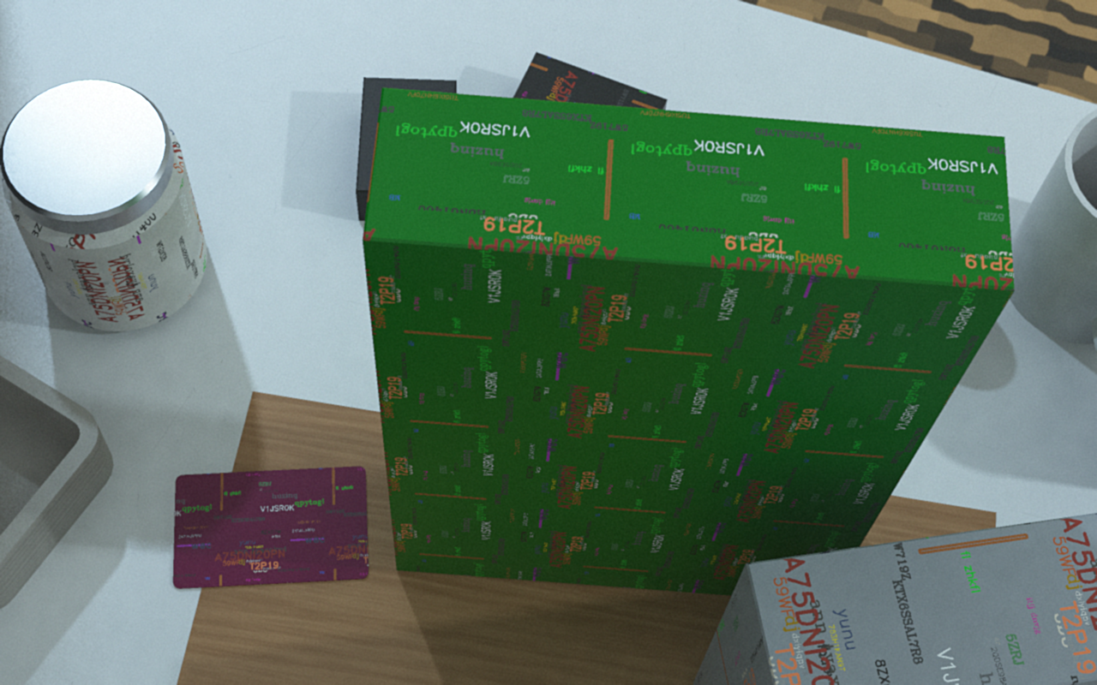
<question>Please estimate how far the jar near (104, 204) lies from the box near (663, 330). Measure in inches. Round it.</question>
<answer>Approx. 12 in</answer>
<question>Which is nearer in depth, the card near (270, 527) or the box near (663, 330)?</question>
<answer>The box</answer>
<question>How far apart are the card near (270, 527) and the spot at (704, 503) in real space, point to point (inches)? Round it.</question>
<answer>Approx. 8 in</answer>
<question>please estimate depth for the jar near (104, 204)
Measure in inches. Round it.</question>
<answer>Approx. 29 in</answer>
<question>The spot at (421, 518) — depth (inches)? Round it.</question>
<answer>Approx. 28 in</answer>
